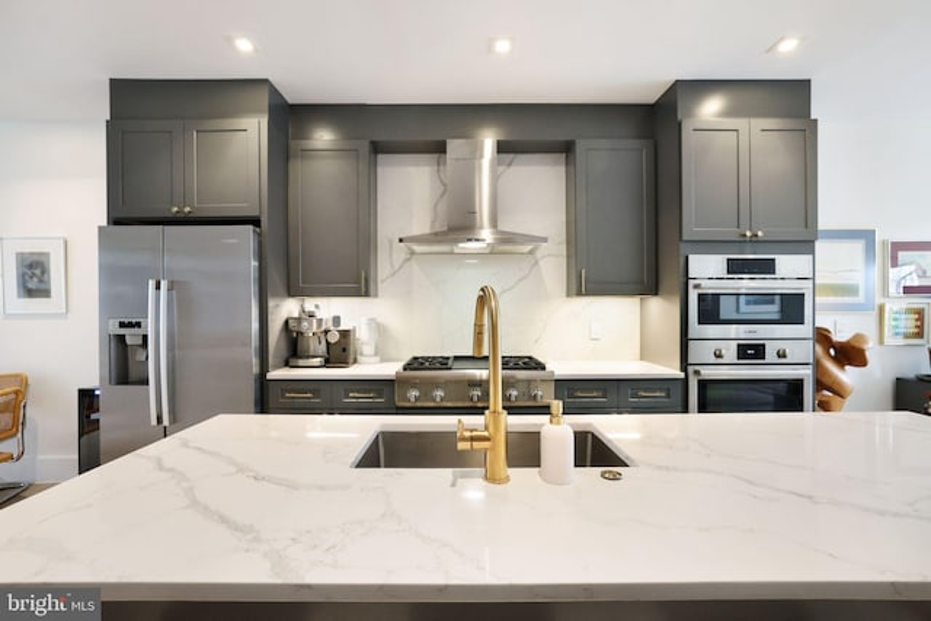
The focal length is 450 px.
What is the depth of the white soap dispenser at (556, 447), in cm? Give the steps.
Endpoints: (558, 399), (556, 485)
True size ≈ 17.2 cm
Size in pixels = √((558 − 556)² + (485 − 399)²) = 86 px
Depth = focal length × true size ÷ size in pixels = 450 × 17.2 ÷ 86 = 90.0 cm
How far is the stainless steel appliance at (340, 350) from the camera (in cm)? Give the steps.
Endpoints: (340, 328), (340, 367)
True size ≈ 25.4 cm
Size in pixels = 367 − 328 = 39 px
Depth = focal length × true size ÷ size in pixels = 450 × 25.4 ÷ 39 = 293.1 cm
